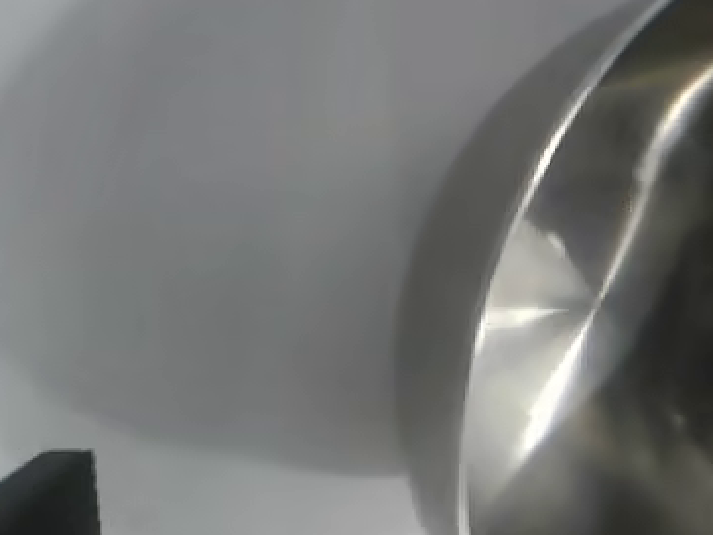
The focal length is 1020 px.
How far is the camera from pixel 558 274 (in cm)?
29.5

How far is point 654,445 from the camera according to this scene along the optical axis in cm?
29.9

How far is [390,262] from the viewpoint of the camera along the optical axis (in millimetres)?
311

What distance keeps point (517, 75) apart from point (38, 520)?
0.239 meters

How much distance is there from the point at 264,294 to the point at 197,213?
0.100 feet

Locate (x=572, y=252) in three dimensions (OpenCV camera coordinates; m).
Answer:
(0.063, -0.004, 0.294)

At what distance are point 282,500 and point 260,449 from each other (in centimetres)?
1.7

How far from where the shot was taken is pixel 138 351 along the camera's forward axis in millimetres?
283

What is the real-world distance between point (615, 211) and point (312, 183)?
0.088 meters

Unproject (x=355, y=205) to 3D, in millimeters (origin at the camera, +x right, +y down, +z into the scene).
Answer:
(0, -18, 300)

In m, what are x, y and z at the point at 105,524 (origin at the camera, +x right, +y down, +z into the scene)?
(-0.069, 0.071, 0.286)

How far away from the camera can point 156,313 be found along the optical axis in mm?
283

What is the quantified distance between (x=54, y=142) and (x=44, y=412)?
0.234 feet

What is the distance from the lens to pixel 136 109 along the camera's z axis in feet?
0.891

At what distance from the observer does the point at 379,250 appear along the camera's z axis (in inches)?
12.10

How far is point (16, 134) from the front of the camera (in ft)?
0.855

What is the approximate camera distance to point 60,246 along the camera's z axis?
0.886 ft

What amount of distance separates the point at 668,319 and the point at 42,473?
23.0cm
